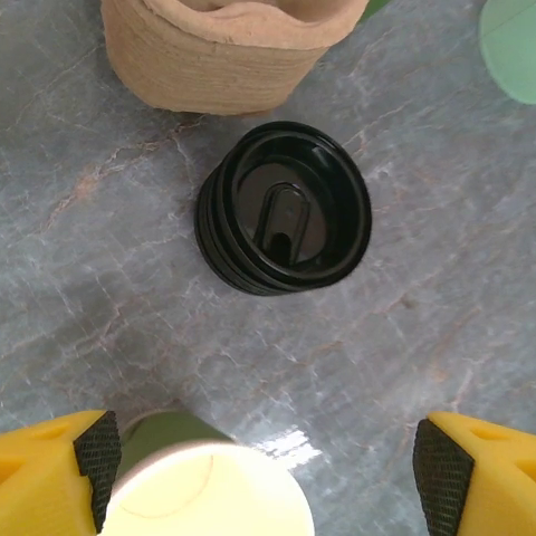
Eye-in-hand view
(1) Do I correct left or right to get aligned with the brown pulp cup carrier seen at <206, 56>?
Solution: Left
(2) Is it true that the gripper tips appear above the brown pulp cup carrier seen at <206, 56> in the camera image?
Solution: No
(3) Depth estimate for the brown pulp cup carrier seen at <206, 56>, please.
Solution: 0.177 metres
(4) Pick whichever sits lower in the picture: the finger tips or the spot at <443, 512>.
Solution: The spot at <443, 512>
